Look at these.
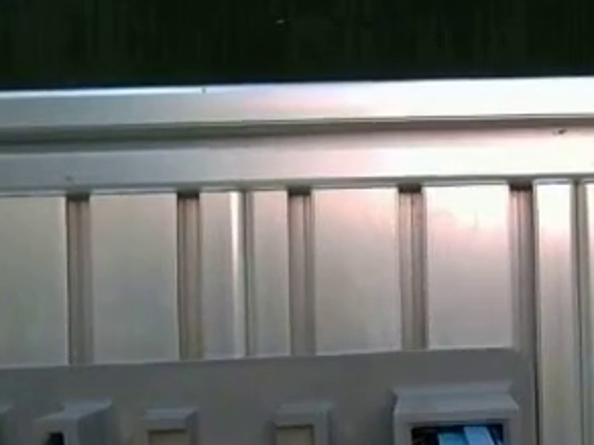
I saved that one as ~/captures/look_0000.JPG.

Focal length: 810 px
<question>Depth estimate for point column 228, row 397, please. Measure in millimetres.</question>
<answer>281</answer>
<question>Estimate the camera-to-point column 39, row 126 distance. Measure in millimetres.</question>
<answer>304</answer>
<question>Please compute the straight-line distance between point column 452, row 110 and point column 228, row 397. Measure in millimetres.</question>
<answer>126</answer>
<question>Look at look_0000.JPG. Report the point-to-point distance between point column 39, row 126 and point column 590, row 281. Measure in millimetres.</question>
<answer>202</answer>
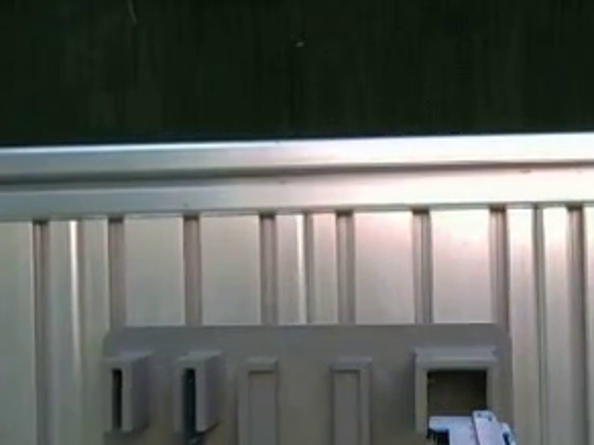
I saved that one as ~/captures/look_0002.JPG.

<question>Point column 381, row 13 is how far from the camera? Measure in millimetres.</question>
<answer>1237</answer>
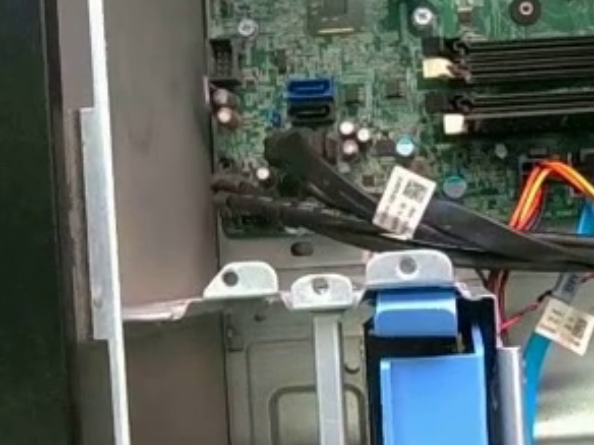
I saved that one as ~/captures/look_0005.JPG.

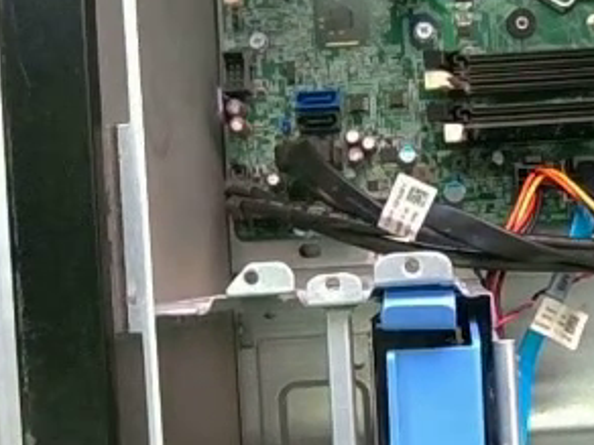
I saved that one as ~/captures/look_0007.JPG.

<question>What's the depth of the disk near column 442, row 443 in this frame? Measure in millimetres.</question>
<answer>174</answer>
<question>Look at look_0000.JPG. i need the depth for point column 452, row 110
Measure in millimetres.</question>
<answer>282</answer>
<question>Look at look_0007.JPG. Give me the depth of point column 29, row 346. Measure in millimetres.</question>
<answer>174</answer>
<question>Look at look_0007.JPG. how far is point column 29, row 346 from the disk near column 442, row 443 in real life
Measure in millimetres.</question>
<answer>89</answer>
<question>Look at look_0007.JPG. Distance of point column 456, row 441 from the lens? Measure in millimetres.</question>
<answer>174</answer>
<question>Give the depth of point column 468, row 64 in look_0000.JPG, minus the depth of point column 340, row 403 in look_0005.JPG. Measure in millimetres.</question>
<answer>915</answer>
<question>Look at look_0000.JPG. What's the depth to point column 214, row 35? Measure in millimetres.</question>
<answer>1140</answer>
